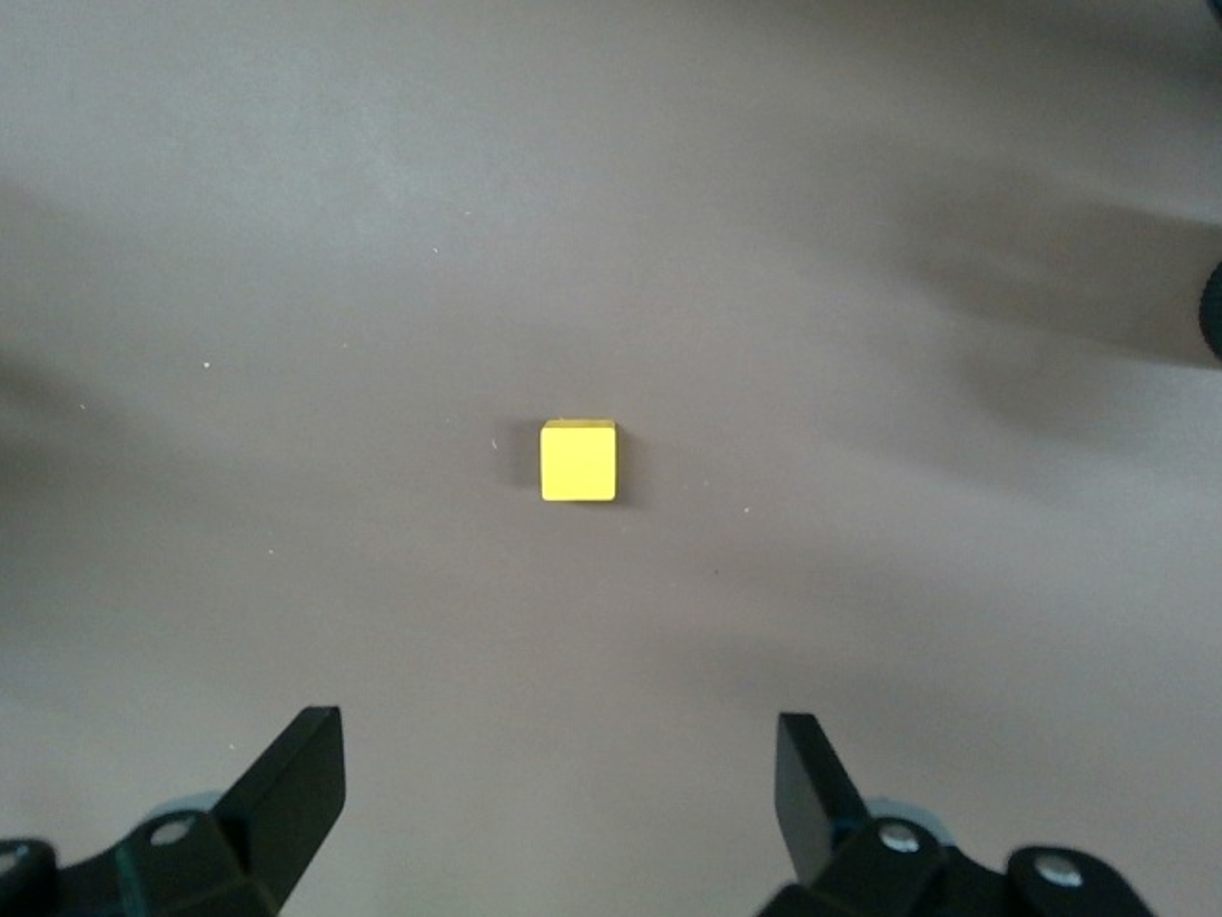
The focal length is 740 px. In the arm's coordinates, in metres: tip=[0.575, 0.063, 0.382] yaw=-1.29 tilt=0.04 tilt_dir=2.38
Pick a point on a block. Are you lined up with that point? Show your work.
Block: pixel (577, 461)
Spot straight below the gripper: (614, 480)
Error right in the image ≈ -0.024 m
Error up in the image ≈ 0.013 m
Image right, in the arm's axes = (cos(yaw), sin(yaw)) = (cos(-1.29), sin(-1.29)) = (0.277, -0.961)
Image up, in the arm's axes = (-sin(yaw), cos(yaw)) = (0.961, 0.277)
Move = error right × image right + error up × image up = -0.024 × (0.277, -0.961) + 0.013 × (0.961, 0.277) = (0.006, 0.027) m
New position = tip + move = (0.575, 0.063) + (0.006, 0.027) = (0.581, 0.090) m
Distance to move = √(0.006² + 0.027²) = 0.028 m
Lined up (within 0.02 m)? 0.028 ≥ 0.02, so no
